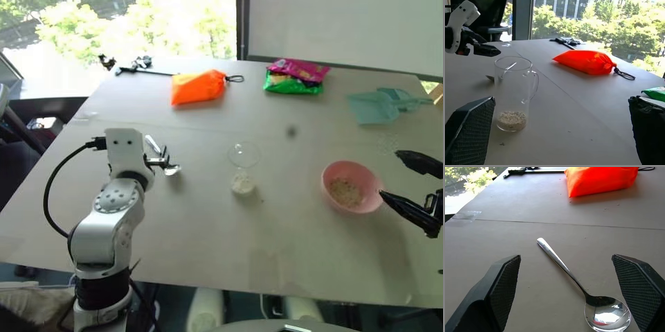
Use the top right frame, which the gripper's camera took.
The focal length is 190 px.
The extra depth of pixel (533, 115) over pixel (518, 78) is 8 centimetres.
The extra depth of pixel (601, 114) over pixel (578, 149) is 10 centimetres.
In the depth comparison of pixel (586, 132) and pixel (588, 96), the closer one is pixel (586, 132).
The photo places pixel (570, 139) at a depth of 35 centimetres.
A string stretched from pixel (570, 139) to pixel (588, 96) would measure 17 centimetres.
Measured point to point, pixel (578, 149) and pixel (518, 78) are 16 centimetres apart.
